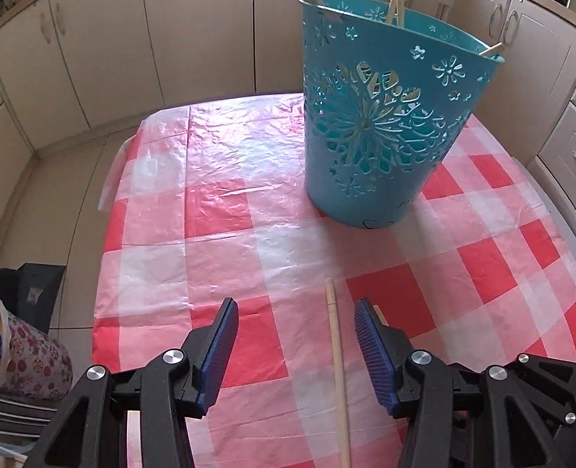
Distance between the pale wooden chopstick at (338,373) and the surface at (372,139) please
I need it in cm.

14.1 centimeters

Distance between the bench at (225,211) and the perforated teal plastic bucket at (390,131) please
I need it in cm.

14.2 centimeters

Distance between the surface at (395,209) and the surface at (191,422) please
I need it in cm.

20.3 centimeters

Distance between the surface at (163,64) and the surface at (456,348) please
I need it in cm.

111.1 centimeters

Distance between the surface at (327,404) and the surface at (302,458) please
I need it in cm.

3.9 centimeters

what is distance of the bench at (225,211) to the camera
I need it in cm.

22.0 centimeters

